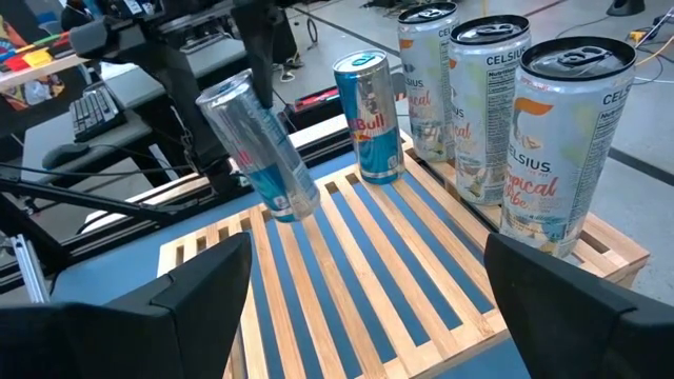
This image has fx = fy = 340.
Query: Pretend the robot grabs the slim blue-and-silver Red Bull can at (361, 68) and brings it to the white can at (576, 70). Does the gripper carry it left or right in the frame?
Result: right
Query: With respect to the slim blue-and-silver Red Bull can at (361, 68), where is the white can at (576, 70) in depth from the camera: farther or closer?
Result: closer
